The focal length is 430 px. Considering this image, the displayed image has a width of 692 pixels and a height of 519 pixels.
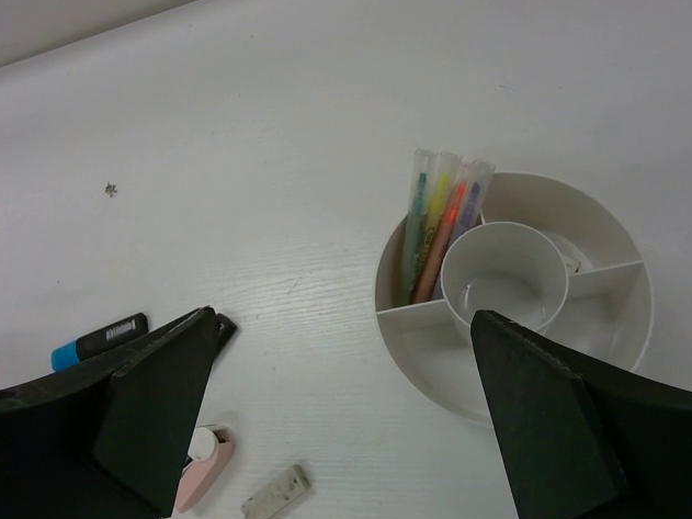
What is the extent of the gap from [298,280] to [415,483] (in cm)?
18.5

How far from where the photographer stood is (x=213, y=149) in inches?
18.21

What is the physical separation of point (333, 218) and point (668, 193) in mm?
260

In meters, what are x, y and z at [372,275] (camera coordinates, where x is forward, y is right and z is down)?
(0.366, 0.022, 0.014)

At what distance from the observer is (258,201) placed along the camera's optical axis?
42.5cm

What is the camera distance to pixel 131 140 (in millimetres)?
506

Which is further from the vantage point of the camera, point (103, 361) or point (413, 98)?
point (413, 98)

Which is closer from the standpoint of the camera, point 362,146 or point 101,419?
point 101,419

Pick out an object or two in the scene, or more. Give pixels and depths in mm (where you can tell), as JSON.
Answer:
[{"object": "white tub", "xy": [432, 382]}, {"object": "small cup", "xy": [506, 278], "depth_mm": 308}]

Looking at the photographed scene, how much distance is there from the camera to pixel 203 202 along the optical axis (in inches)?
17.52

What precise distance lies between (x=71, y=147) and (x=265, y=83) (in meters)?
0.272

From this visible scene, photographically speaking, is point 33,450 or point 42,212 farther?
point 42,212

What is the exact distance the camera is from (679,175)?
317 mm

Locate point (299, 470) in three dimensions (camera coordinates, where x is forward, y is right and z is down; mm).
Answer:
(331, -35, 162)

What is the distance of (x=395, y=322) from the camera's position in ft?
0.906

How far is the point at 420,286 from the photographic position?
0.291 meters

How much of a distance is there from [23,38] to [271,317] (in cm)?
57.0

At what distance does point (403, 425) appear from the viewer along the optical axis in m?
0.322
